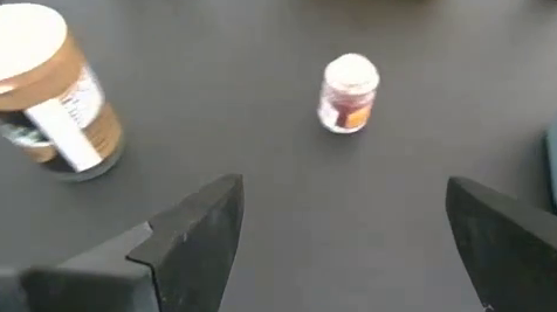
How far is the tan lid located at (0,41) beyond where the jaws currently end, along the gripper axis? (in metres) Looks like 0.100 metres.
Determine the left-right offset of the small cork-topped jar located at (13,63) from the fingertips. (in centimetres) Approximately 16.0 centimetres to the left.
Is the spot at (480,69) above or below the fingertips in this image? The spot at (480,69) appears above the fingertips in the image.
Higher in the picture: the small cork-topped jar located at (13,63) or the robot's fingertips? The small cork-topped jar located at (13,63) is higher in the picture.
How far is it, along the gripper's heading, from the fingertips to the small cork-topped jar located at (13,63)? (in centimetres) 8.9 centimetres ahead.
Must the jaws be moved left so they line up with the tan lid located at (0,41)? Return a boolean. True
